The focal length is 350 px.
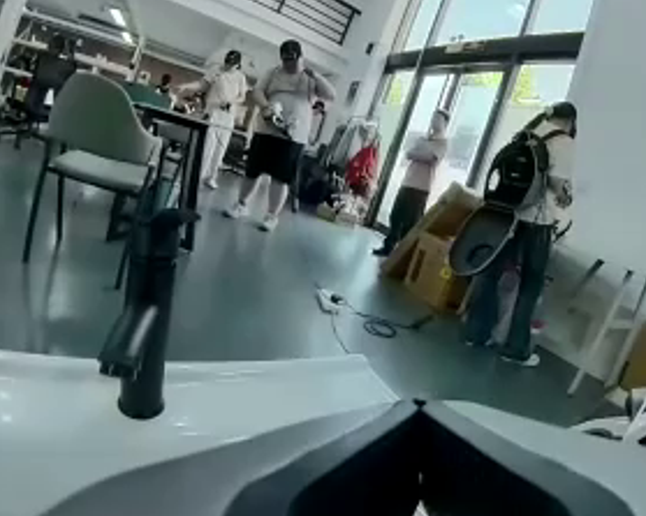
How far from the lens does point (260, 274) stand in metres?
2.144

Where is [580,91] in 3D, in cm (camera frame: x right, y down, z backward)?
(199.9, -134.6, -209.7)

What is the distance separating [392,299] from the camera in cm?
229.7

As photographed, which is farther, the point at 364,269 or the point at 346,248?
the point at 346,248

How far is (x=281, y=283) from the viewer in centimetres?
207.6

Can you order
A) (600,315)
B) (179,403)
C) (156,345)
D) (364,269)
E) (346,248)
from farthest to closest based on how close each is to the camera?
1. (346,248)
2. (364,269)
3. (600,315)
4. (179,403)
5. (156,345)

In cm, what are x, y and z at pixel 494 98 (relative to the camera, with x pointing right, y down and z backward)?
(179.2, -174.5, -321.5)

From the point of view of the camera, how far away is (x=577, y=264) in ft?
6.018

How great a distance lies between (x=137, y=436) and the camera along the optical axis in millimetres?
303

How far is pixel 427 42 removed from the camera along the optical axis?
426.8 centimetres

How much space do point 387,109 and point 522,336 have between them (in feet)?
13.617

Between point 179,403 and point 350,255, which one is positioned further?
point 350,255

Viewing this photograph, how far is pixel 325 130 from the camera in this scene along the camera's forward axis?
19.404 ft

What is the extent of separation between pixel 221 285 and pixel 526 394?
1614 millimetres

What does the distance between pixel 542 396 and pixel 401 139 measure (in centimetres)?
392.8

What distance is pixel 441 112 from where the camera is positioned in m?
3.139

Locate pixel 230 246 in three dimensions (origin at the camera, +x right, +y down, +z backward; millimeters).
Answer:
(-635, -75, -2447)

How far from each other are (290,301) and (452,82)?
3525mm

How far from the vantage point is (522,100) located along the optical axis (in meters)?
2.917

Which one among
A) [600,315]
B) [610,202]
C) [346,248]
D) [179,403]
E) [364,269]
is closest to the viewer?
[179,403]

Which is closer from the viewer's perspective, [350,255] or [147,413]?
[147,413]

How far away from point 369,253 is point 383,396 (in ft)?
9.693

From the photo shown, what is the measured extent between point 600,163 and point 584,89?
2.244 feet
